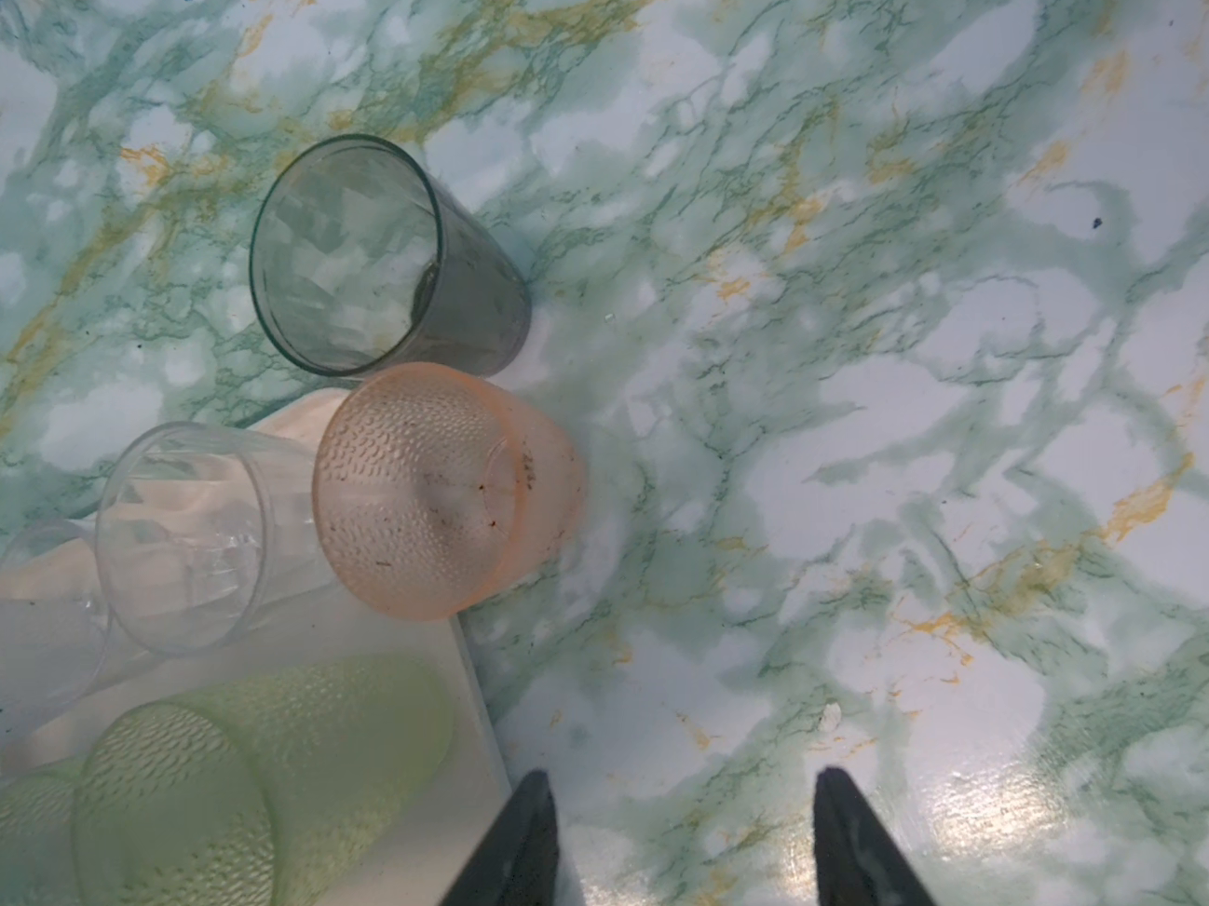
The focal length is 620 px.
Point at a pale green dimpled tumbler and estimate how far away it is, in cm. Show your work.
Pixel: (243, 786)
Endpoints: (162, 700), (335, 877)
Size in the image = √((335 - 162)² + (877 - 700)²) = 248 px
Actual size ≈ 7.1 cm
Depth = focal length × actual size / size in the image = 620 × 7.1 / 248 = 17.8 cm
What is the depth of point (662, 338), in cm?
25.6
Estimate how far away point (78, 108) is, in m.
0.339
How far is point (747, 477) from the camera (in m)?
0.245
